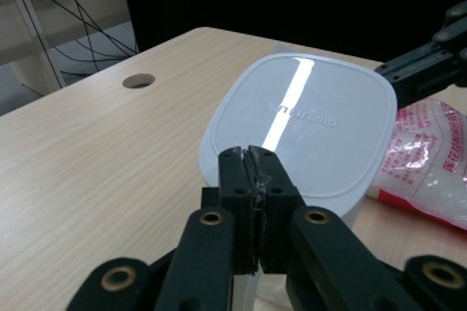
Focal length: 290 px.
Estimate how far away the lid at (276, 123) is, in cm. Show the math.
Actual size ≈ 7.3 cm
Edges: (217, 109), (384, 149)
Size in pixels = √((384 − 217)² + (149 − 109)²) = 172 px
Depth = focal length × actual size ÷ size in pixels = 290 × 7.3 ÷ 172 = 12.3 cm
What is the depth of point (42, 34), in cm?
129.4
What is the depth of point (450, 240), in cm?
21.7
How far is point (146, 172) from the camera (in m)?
0.285
